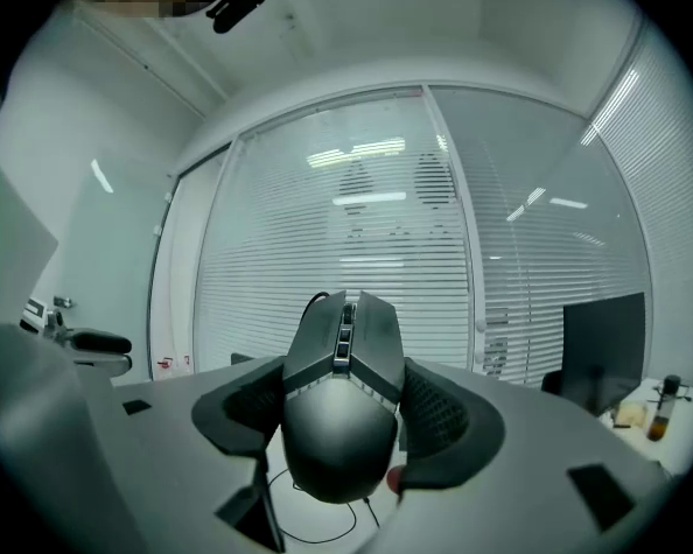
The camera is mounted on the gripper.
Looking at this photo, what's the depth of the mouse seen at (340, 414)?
75mm.
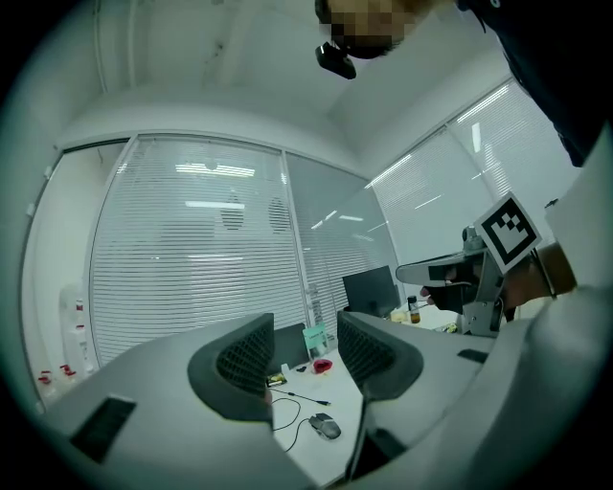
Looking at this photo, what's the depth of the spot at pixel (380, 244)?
1512mm.
